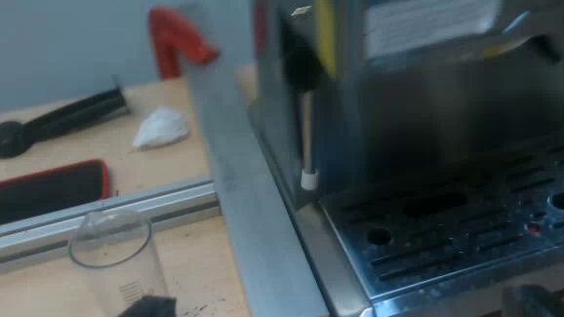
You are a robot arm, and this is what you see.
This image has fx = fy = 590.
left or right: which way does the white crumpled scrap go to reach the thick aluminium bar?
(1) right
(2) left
1

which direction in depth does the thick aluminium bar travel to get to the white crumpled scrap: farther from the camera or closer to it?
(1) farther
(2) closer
1

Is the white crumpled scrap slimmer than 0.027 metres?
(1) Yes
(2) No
2

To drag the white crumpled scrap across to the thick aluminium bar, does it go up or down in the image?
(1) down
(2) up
1

